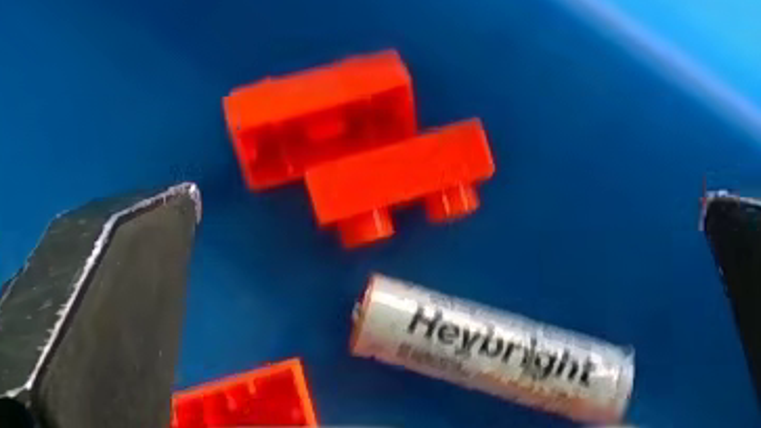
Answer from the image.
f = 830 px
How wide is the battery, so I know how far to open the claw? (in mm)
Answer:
13mm
